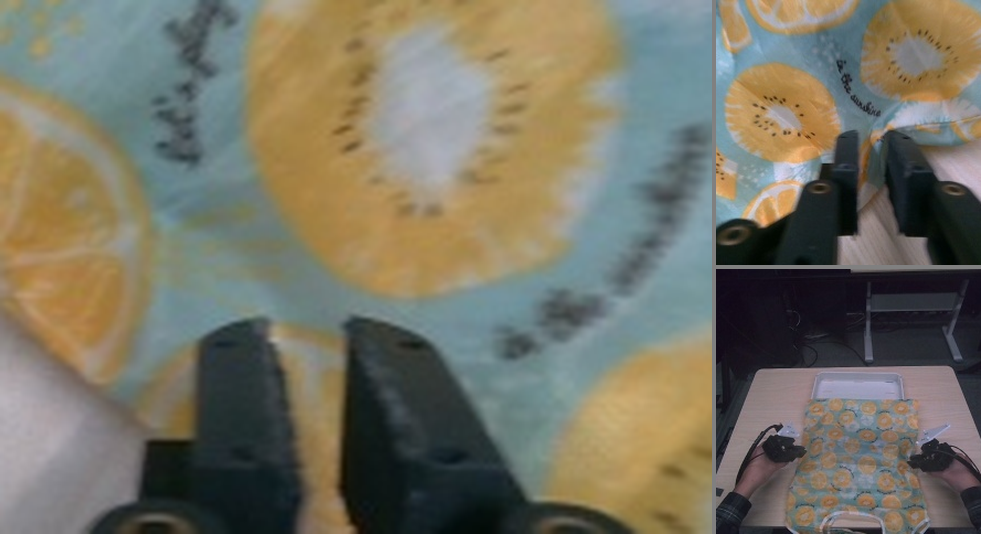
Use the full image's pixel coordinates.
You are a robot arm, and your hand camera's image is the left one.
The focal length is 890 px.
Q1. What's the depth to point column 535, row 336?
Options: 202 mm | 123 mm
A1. 123 mm

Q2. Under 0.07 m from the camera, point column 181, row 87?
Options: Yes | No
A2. No

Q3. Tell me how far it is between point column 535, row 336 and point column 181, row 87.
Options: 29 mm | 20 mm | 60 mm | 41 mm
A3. 60 mm

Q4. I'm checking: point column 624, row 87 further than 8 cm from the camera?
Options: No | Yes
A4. Yes

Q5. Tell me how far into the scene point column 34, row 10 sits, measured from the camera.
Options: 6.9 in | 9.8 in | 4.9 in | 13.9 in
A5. 4.9 in

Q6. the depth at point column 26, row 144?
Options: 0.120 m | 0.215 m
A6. 0.120 m

